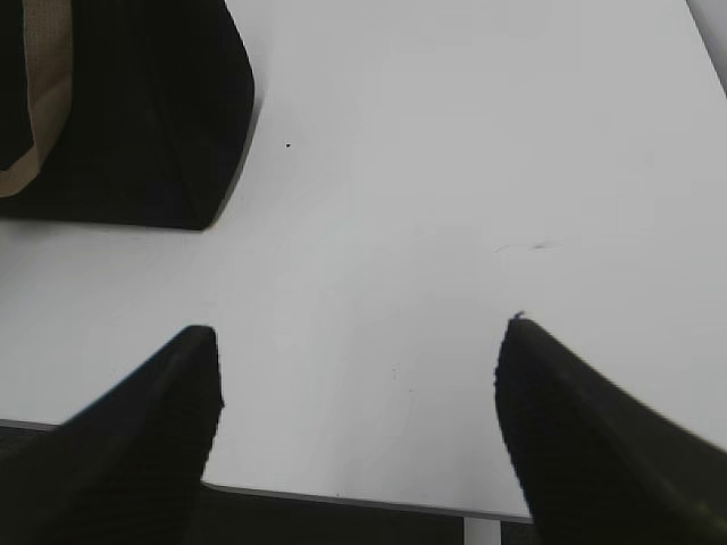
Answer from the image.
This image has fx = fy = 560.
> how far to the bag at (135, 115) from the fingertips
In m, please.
0.289 meters.
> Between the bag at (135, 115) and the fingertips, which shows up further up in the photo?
The bag at (135, 115).
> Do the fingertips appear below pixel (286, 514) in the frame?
No.
